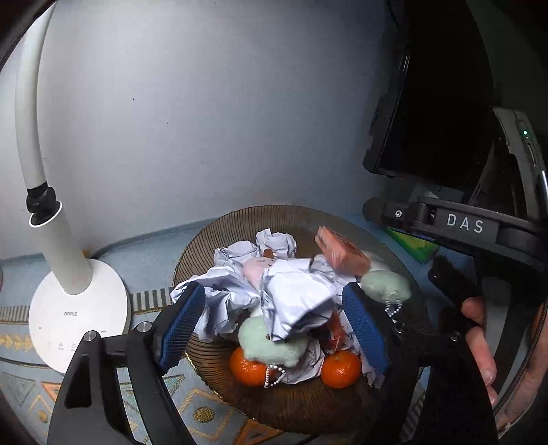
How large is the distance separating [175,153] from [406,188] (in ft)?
1.648

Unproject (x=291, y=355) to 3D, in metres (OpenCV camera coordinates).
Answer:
(0.013, 0.087, 0.125)

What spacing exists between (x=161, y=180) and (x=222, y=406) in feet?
0.837

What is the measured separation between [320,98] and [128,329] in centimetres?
37.2

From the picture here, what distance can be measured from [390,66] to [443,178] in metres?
0.263

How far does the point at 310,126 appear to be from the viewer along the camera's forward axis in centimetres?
27.6

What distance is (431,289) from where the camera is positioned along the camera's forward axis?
12.53 inches

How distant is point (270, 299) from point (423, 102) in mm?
300

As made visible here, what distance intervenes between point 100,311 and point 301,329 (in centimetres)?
20.6

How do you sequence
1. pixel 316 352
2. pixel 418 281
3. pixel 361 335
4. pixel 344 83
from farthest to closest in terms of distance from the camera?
pixel 418 281 → pixel 344 83 → pixel 316 352 → pixel 361 335

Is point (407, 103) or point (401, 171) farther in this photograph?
point (401, 171)

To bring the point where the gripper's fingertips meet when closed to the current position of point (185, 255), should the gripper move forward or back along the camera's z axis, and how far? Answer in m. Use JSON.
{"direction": "forward", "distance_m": 0.051}

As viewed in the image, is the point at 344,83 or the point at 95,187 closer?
the point at 95,187

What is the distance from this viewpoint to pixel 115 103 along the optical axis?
0.144 m

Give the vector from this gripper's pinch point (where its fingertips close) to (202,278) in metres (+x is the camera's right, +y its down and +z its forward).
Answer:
(-0.046, -0.001, 0.002)

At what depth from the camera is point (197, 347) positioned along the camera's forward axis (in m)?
0.133

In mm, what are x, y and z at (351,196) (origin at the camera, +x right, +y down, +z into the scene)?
(169, -67, 420)

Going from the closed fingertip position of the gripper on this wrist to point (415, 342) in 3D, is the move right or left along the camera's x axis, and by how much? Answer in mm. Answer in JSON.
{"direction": "right", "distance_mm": 56}

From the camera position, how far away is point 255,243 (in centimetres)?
25.5

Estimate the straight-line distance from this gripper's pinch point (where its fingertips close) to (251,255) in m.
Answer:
0.093

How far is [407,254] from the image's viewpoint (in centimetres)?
39.9

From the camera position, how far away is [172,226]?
0.893 ft

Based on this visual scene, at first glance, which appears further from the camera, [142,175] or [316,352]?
[142,175]

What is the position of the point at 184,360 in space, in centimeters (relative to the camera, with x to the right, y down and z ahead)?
(-8.5, 12.9, 16.4)

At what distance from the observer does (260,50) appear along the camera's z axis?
17.8 centimetres

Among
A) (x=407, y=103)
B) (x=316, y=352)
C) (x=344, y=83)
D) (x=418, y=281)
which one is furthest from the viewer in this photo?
(x=418, y=281)

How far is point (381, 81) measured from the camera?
267 millimetres
